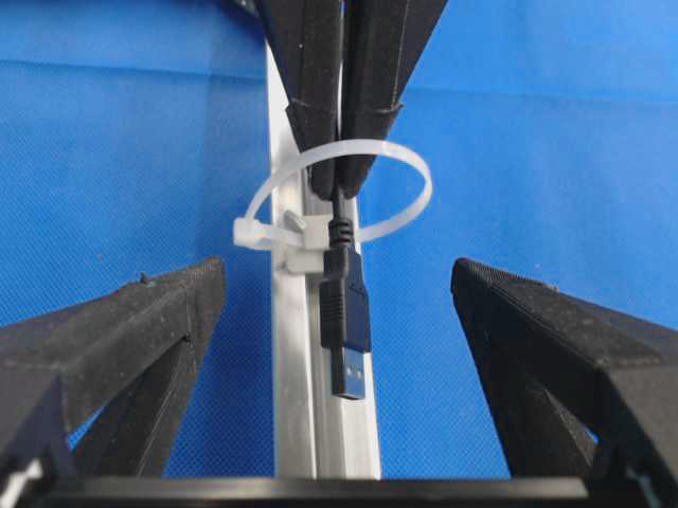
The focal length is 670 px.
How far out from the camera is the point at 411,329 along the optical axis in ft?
0.783

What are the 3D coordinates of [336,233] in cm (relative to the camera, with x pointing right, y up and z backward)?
(0.3, 0.5, -19.3)

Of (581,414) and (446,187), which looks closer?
(581,414)

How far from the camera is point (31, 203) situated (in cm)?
24.9

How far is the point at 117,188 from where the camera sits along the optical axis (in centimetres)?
25.5

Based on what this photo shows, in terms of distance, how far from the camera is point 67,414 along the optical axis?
0.082 meters

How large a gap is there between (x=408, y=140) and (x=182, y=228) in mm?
100

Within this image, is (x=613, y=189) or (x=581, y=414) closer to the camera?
(x=581, y=414)

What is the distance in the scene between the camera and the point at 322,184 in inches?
7.69

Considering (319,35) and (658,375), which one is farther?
(319,35)

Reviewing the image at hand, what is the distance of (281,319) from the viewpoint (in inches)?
8.13

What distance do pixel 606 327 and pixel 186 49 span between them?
24.1cm

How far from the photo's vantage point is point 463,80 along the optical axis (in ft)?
0.986

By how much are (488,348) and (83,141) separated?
192mm

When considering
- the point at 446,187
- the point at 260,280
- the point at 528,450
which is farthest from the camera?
the point at 446,187

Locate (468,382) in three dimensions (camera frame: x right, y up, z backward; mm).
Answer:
(49, -46, -231)

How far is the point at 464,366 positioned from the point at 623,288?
0.074 meters

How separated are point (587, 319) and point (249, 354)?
0.144 meters

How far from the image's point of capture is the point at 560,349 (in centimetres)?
9.6

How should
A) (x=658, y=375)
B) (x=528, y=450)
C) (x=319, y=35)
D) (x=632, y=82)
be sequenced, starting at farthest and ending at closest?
(x=632, y=82) → (x=319, y=35) → (x=528, y=450) → (x=658, y=375)

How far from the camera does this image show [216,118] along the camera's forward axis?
0.907 ft

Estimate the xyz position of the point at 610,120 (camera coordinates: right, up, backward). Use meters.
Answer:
(0.126, 0.058, -0.298)

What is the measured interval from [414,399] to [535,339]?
12.5 centimetres
